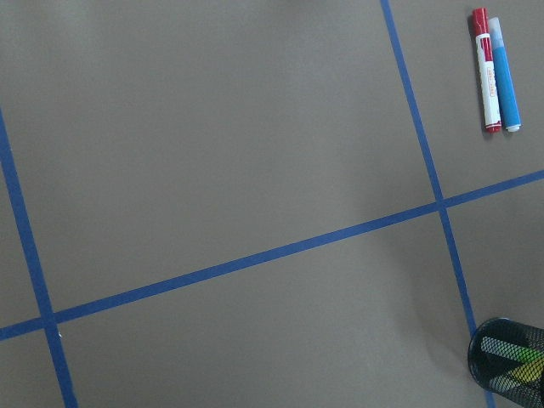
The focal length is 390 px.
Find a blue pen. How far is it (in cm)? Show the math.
Location: (507, 97)
Edge pixels: (490, 19), (514, 131)
Apparent size = √((514 - 490)² + (131 - 19)²) = 115 px
Physical size ≈ 13.4 cm
Distance = focal length · physical size / apparent size = 390 · 13.4 / 115 = 45.4 cm
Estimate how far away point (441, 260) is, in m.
0.430
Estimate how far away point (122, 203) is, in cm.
35.5
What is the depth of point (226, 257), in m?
0.374
